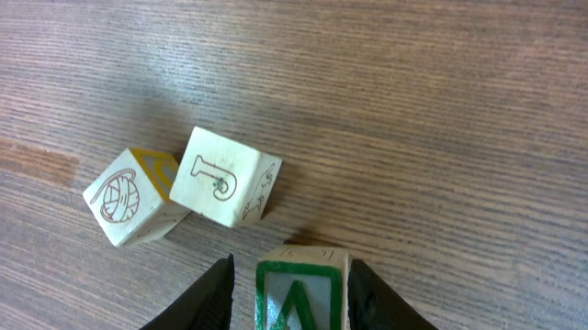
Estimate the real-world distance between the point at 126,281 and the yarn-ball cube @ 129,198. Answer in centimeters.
6

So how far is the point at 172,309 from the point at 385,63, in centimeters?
12

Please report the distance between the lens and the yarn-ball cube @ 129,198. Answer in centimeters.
12

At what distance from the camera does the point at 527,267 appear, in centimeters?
11

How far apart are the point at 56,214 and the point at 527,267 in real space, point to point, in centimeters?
23

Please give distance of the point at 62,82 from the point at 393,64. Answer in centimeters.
18

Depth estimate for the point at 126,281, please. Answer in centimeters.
15

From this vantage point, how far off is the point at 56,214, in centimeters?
16

